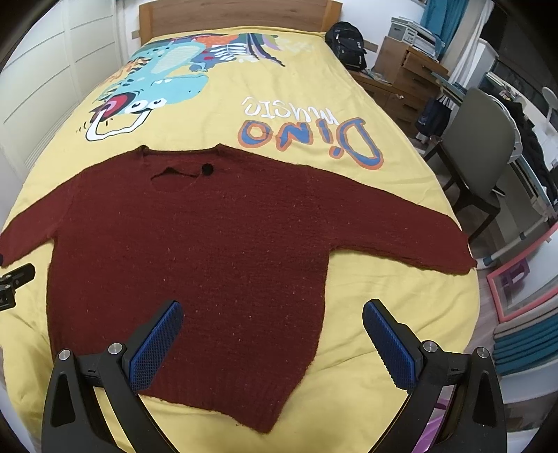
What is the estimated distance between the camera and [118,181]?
32.3cm

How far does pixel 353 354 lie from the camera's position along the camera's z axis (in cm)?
25.8

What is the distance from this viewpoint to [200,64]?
725mm

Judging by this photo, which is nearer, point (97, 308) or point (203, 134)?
point (97, 308)

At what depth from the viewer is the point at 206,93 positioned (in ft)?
1.785

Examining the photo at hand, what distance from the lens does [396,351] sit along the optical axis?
0.071 m

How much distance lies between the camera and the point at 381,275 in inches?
12.60

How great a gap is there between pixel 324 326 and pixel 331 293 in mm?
49

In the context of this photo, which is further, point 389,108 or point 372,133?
point 389,108

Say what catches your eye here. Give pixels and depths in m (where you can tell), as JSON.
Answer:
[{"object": "black backpack", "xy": [349, 44]}, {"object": "grey chair", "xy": [485, 146]}, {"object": "dark red knitted sweater", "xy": [195, 251], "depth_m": 0.293}]

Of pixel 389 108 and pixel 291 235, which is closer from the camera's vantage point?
pixel 291 235

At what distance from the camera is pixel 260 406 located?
208mm

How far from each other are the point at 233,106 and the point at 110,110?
1.566 ft

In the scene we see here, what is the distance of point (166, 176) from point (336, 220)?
308 millimetres

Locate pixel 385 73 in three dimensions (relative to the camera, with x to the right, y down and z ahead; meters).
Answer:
(0.934, -1.399, 1.248)

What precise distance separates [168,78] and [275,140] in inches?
25.81

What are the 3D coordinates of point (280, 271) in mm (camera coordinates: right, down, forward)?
(7, 47, 298)

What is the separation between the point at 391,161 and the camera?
0.474m
